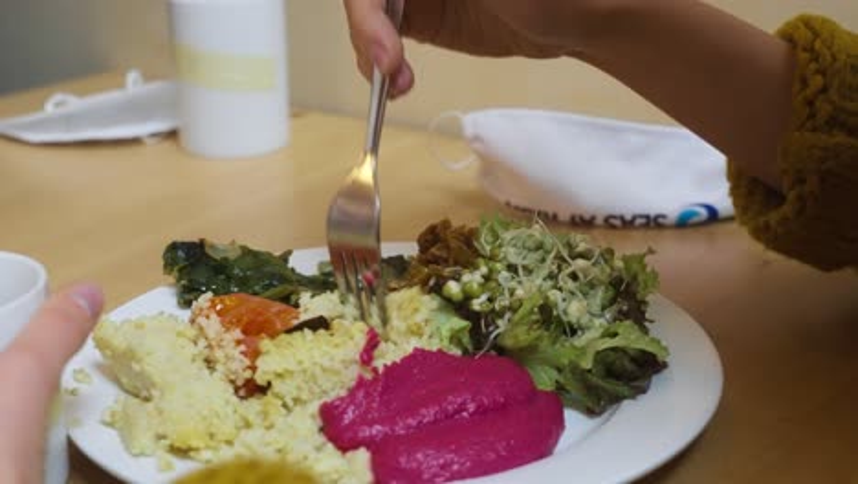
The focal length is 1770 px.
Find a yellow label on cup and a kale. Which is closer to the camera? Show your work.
Yellow label on cup: pixel (226, 70), depth: about 116.5 cm
Kale: pixel (237, 272), depth: about 87.3 cm
Compare the depths: 87.3 < 116.5
Closer: kale
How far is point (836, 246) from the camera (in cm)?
88.9
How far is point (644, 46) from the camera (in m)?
0.94
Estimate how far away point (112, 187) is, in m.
1.12
